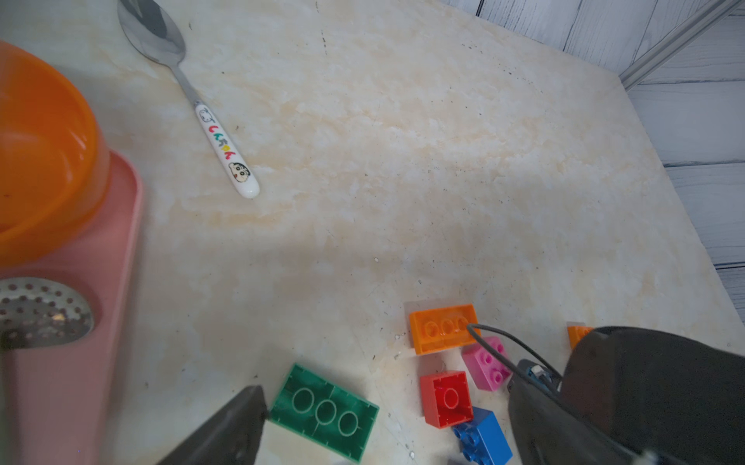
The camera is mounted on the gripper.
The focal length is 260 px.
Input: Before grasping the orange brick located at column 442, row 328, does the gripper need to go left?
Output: Nope.
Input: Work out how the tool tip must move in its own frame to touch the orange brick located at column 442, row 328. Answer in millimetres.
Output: Right by 50 mm, down by 65 mm, forward by 101 mm.
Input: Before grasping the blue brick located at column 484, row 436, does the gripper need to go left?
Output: Nope.
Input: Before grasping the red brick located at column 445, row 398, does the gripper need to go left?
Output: Nope.
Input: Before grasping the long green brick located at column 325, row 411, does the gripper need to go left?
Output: Yep.
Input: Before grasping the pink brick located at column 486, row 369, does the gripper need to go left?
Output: Nope.
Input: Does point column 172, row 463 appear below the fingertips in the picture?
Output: Yep.
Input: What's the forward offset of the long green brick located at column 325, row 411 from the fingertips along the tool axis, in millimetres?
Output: 43 mm.
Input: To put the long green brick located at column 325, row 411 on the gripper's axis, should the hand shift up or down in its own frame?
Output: Down.
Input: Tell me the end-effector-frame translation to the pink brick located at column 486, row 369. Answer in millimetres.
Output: Right by 88 mm, down by 96 mm, forward by 89 mm.
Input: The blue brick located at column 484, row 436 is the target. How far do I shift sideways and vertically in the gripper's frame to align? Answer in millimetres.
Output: Right by 72 mm, down by 107 mm.
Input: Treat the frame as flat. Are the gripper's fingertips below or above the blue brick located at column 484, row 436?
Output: Above.
